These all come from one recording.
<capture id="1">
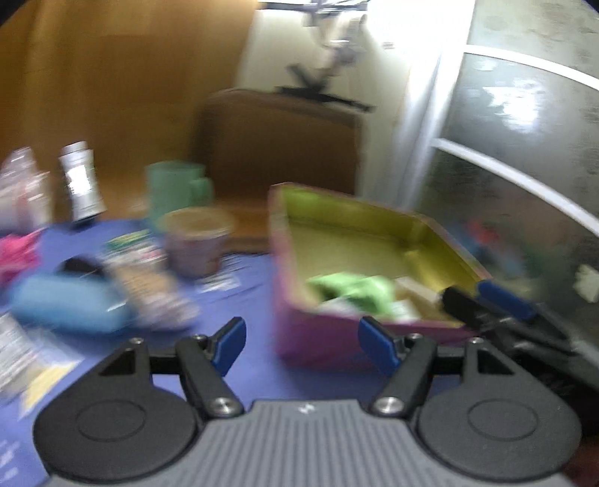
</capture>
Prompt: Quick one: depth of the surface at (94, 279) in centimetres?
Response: Around 20.3 centimetres.

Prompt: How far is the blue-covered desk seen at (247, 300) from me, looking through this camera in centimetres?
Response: Around 29.3 centimetres.

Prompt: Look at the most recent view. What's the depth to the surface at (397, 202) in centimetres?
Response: Around 70.3 centimetres.

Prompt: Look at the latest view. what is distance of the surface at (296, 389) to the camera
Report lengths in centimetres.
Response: Around 21.4 centimetres.

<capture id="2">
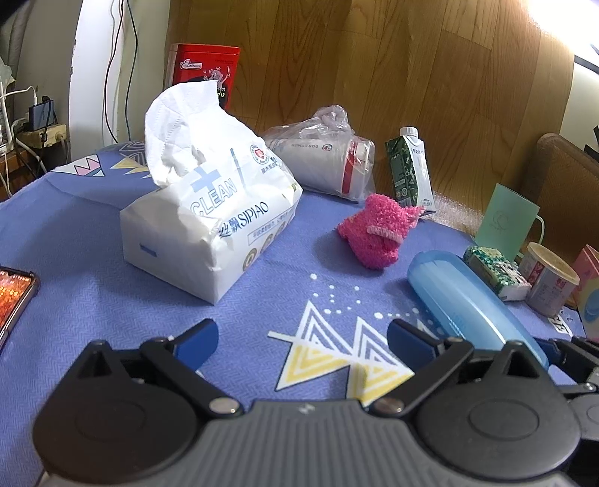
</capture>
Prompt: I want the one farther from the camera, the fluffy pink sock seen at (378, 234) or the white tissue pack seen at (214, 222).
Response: The fluffy pink sock.

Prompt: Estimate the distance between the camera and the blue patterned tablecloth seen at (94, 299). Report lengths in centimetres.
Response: Around 14.3 centimetres.

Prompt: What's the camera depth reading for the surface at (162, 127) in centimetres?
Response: Around 13.7 centimetres.

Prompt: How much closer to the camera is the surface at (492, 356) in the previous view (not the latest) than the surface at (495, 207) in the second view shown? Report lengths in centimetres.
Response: 25.3 centimetres.

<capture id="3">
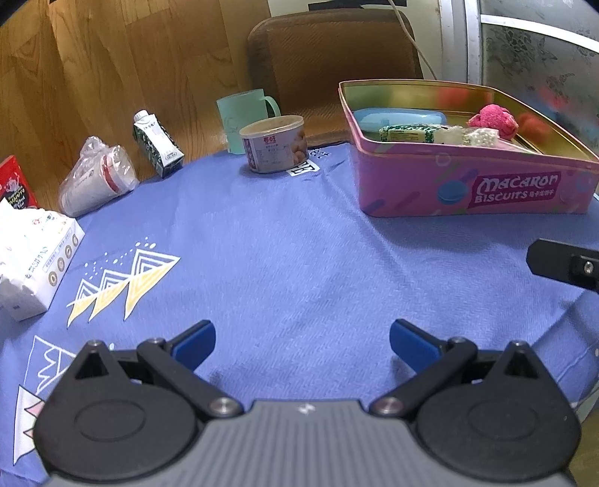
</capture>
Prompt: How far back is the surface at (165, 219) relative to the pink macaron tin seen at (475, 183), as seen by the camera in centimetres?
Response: Around 9.7 centimetres.

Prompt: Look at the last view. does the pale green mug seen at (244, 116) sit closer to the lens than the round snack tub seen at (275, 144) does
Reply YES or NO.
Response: NO.

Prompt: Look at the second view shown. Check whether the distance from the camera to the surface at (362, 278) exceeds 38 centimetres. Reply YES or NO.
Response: NO.

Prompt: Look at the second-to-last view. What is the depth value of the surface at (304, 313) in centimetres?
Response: Around 17.9 centimetres.

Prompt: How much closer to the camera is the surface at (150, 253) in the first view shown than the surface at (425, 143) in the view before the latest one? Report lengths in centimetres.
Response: 11.7 centimetres.

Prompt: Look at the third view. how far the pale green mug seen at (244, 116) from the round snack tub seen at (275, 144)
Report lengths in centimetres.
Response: Around 13.5 centimetres.

